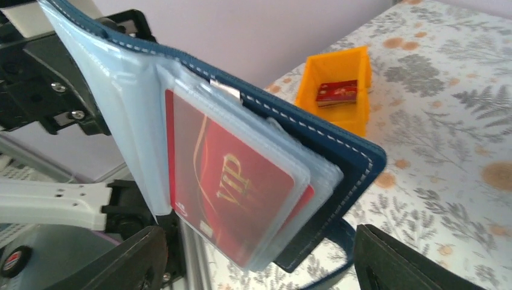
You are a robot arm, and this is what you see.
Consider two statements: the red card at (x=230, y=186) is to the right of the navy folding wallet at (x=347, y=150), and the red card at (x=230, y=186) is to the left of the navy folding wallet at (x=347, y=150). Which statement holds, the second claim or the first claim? The second claim.
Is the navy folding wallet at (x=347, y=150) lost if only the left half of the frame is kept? Yes.
